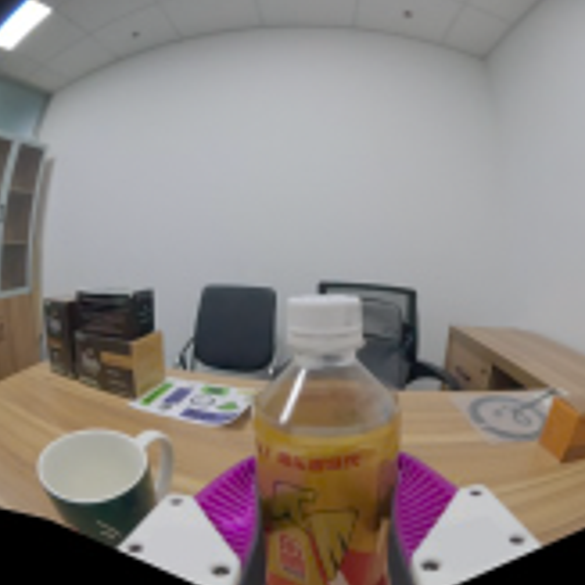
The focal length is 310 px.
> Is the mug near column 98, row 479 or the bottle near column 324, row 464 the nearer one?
The bottle
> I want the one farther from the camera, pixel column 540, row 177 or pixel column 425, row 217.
Pixel column 425, row 217
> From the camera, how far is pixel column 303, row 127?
Approximately 166cm
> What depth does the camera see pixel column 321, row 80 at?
Approximately 162cm
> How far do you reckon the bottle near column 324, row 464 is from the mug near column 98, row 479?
Approximately 20cm
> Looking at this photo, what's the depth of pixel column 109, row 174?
Approximately 177cm
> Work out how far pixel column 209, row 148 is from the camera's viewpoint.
Approximately 171cm
